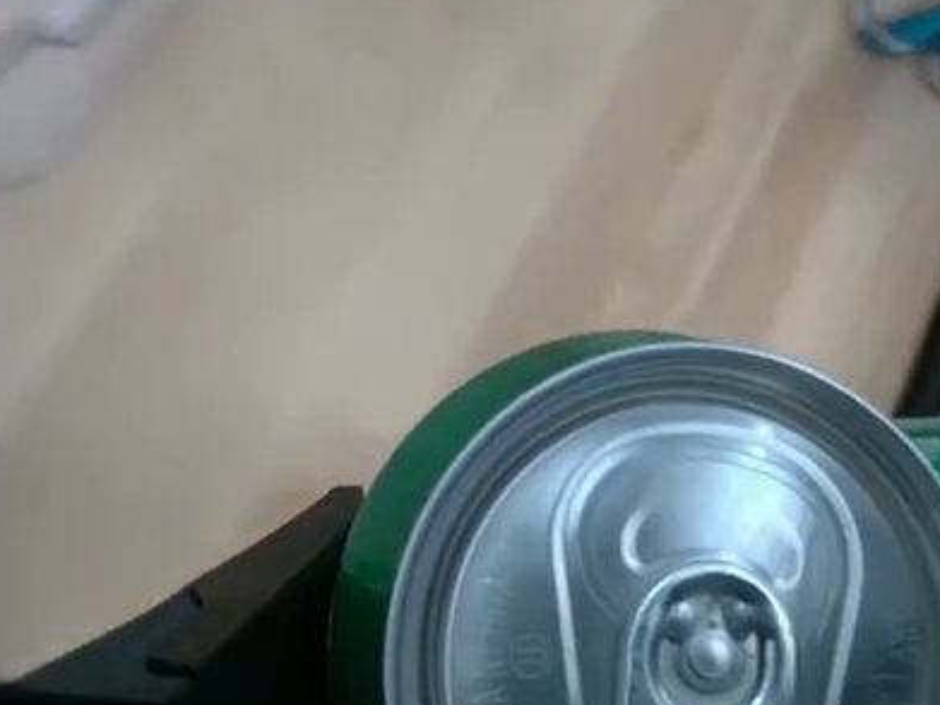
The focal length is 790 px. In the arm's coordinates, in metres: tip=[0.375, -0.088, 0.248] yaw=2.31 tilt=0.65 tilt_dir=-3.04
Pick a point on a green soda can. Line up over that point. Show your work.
Green soda can: pixel (691, 619)
Where the gripper would land: (619, 536)
Error right in the image ≈ -0.013 m, ignoring height (the point only appears right of the landing spot because of the viewpoint)
Error up in the image ≈ -0.007 m
Image right, in the arm's axes = (cos(yaw), sin(yaw)) = (cos(2.31), sin(2.31)) = (-0.674, 0.739)
Image up, in the arm's axes = (-sin(yaw), cos(yaw)) = (-0.739, -0.674)
Move = error right × image right + error up × image up = -0.013 × (-0.674, 0.739) + (-0.007) × (-0.739, -0.674) = (0.014, -0.005) m
Target = tip + move = (0.375, -0.088) + (0.014, -0.005) = (0.389, -0.093) m
Length of the move = √(0.014² + (-0.005)²) = 0.015 m
Lined up to begin with (within 0.02 m)? 0.015 < 0.02, so yes
